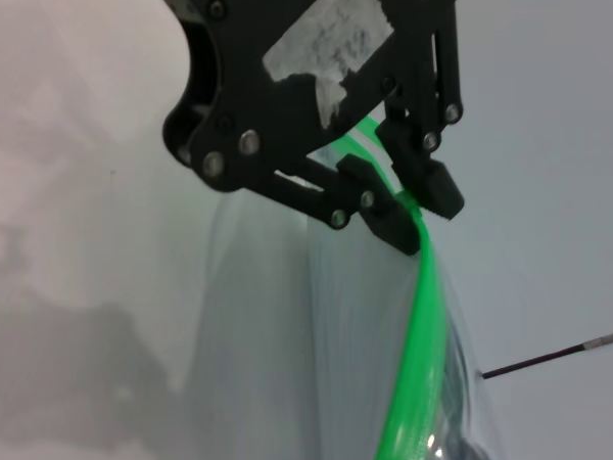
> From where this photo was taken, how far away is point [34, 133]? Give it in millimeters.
293 millimeters
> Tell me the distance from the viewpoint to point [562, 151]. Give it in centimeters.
39.2 centimeters
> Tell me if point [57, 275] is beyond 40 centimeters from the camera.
no
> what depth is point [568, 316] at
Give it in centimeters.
38.0 centimeters
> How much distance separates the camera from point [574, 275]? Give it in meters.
0.380 meters
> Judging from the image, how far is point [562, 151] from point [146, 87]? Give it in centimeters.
25.8 centimeters
